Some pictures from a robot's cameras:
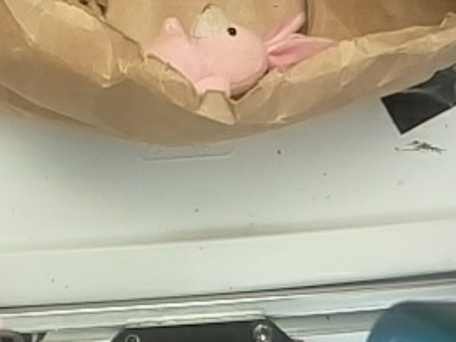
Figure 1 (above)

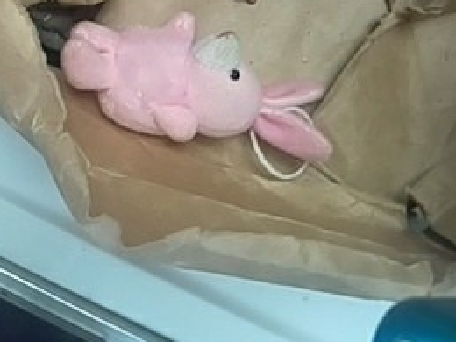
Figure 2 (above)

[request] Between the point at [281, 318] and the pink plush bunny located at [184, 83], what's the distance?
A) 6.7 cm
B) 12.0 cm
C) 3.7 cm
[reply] B
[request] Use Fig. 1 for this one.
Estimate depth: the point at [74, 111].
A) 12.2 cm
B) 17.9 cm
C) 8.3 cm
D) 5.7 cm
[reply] B
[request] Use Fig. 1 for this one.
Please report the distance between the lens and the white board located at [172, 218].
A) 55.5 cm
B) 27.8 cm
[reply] B
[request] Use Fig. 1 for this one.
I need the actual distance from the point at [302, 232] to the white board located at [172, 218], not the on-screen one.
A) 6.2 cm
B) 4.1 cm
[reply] A
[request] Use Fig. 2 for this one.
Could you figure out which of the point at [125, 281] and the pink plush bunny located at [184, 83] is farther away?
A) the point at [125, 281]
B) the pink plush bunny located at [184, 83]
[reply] A
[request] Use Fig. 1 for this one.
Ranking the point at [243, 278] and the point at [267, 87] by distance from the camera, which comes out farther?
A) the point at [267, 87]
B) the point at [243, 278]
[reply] B
